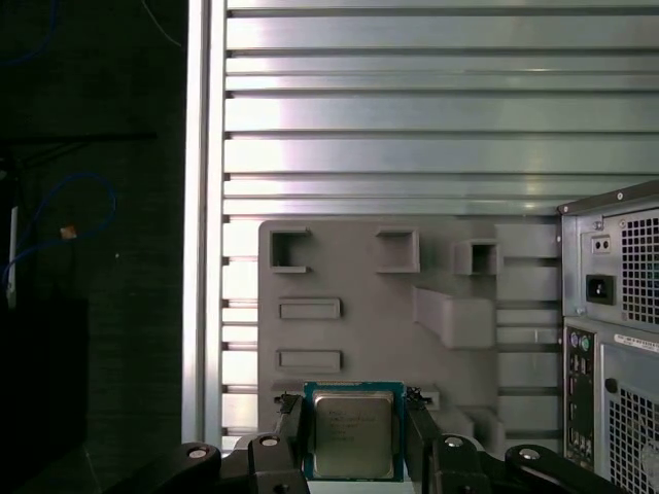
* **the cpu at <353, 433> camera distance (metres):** 0.15
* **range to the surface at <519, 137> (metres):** 0.38
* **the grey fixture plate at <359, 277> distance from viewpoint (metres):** 0.37
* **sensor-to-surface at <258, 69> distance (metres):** 0.39
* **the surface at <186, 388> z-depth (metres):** 0.38
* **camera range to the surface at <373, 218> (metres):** 0.38
